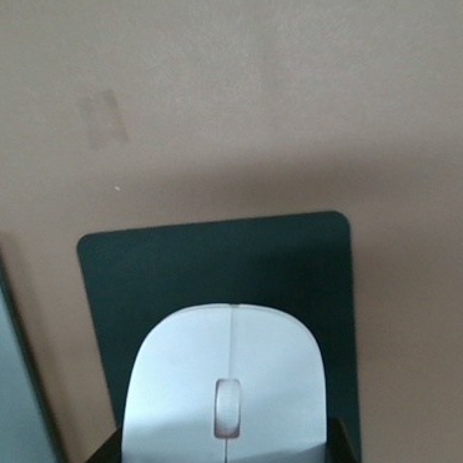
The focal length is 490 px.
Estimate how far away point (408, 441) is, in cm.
32.2
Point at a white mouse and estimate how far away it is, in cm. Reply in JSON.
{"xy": [224, 422], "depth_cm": 13.4}
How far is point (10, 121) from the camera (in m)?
0.270
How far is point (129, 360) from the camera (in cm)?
31.1
